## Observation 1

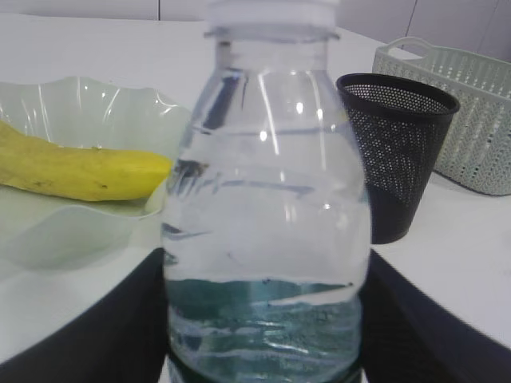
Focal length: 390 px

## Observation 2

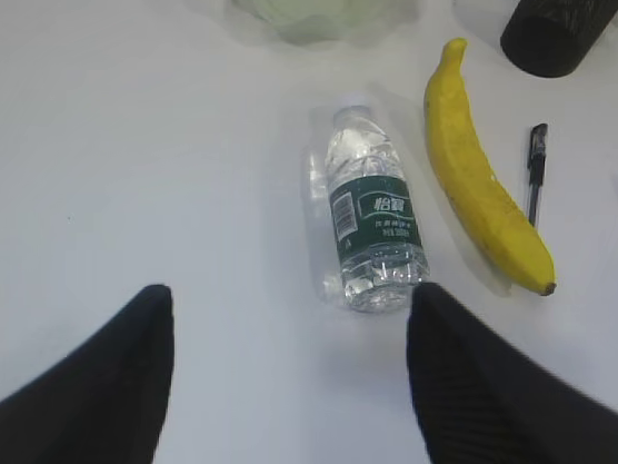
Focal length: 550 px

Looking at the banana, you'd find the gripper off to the left in this shot.
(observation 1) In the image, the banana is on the left.
